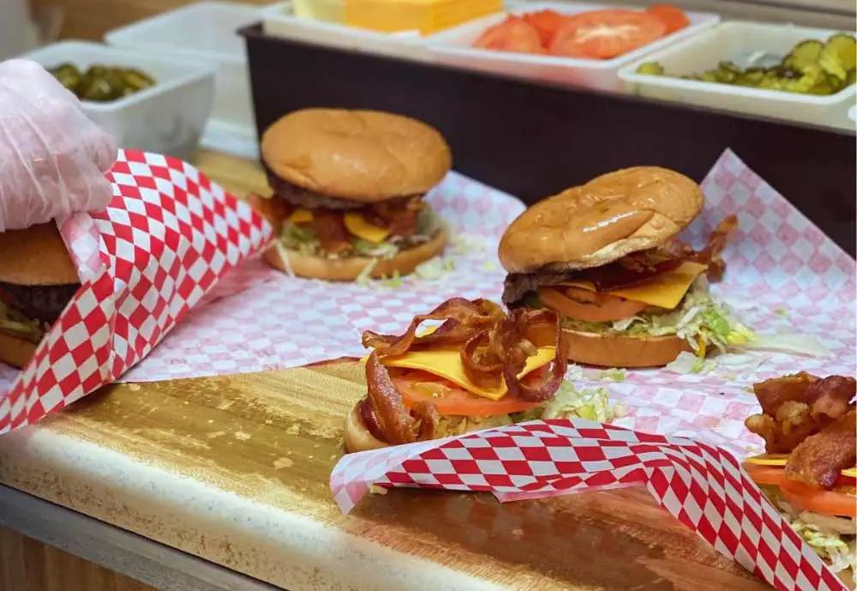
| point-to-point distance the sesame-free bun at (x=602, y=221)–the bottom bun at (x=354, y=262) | 0.203 meters. |
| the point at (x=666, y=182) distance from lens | 0.970 meters. |
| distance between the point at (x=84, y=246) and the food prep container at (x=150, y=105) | 0.301 meters. |
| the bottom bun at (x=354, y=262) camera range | 1.093 meters. |
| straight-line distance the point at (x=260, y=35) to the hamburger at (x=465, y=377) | 0.450 meters. |
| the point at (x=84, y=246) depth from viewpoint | 0.924 meters. |
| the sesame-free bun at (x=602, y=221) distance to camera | 0.949 meters. |
